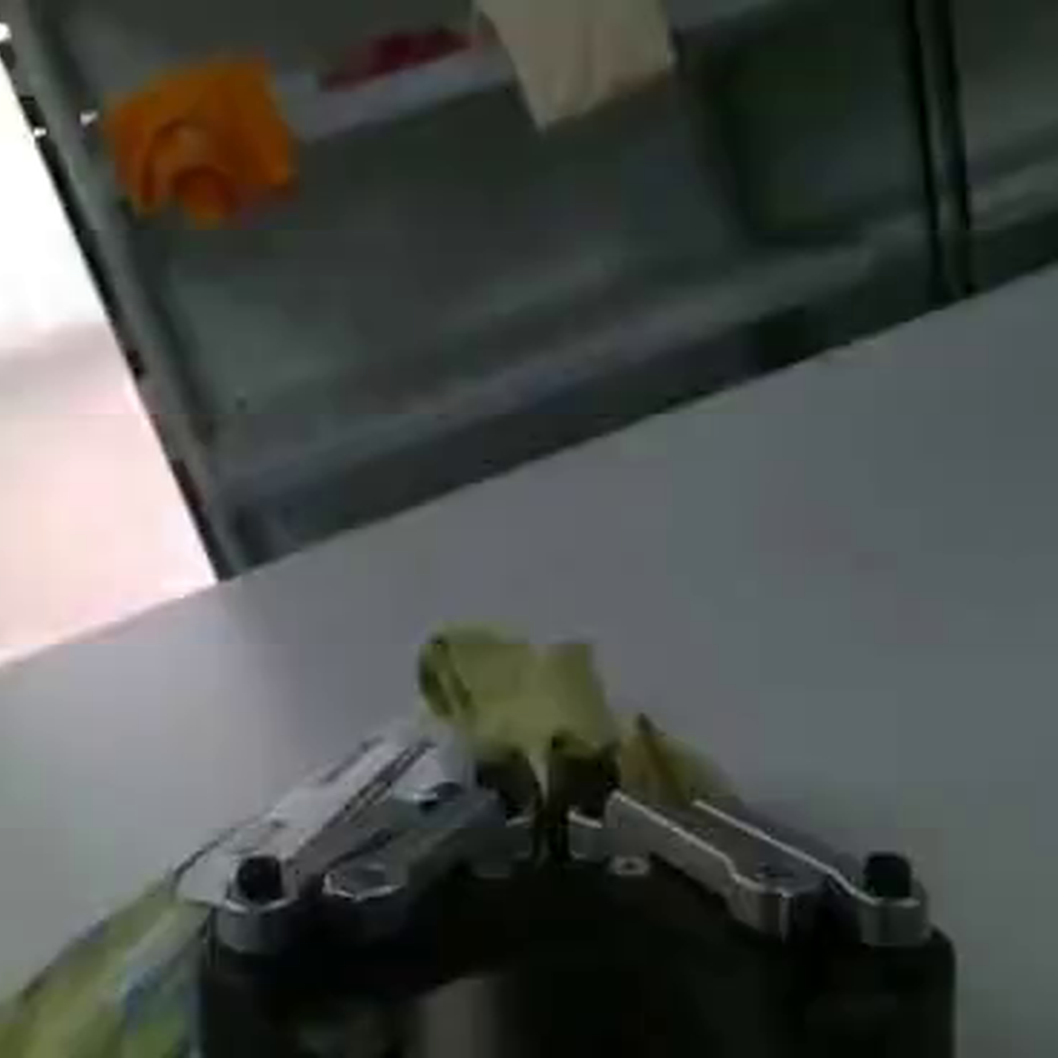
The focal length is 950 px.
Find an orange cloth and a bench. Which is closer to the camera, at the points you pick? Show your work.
Orange cloth: pixel (202, 133), depth: about 99.1 cm
Bench: pixel (944, 544), depth: about 38.3 cm
Compare the depths: 38.3 < 99.1
Closer to the camera: bench
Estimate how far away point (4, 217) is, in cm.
148.9
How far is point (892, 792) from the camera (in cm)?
26.8
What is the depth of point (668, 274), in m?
1.463
